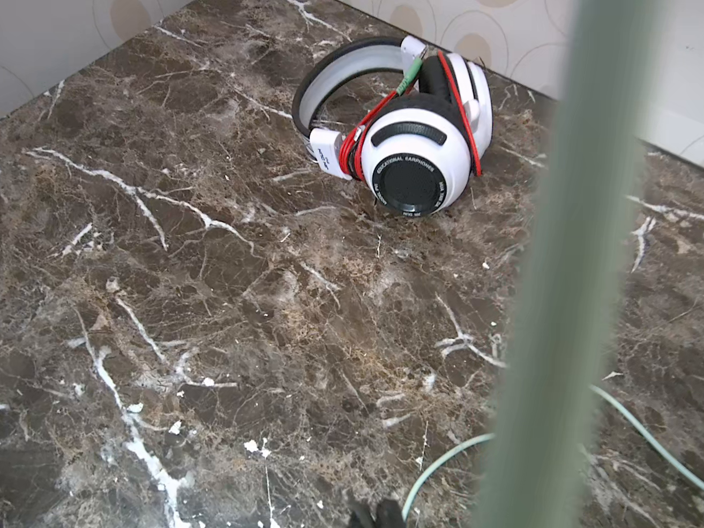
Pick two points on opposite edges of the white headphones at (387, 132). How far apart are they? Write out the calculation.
Physical size: about 11.9 cm
Edges: (362, 179), (430, 56)
Size in pixels = sqrt((430 - 362)^2 + (179 - 56)^2) = 141 px
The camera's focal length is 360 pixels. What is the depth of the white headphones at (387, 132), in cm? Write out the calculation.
Depth = focal length * physical size / size in pixels = 360 * 11.9 / 141 = 30.4 cm
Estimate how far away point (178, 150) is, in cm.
40.9
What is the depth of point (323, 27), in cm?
50.4
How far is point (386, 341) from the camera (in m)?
0.313
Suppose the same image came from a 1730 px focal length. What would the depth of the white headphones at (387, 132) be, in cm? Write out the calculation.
Depth = focal length * physical size / size in pixels = 1730 * 11.9 / 141 = 146.0 cm
